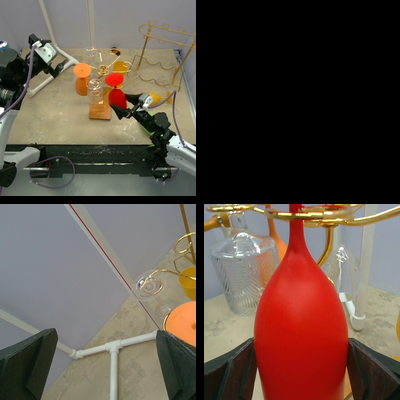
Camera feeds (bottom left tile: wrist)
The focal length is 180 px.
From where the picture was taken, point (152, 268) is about 81.4 centimetres away.
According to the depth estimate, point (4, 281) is 52.9 centimetres from the camera.
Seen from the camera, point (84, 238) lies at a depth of 60.3 centimetres.
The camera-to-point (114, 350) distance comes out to 63.6 centimetres.
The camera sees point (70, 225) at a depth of 56.3 centimetres.
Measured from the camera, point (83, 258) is 62.6 centimetres away.
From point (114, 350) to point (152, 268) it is 42.9 centimetres.
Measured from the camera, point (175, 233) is 80.9 centimetres away.
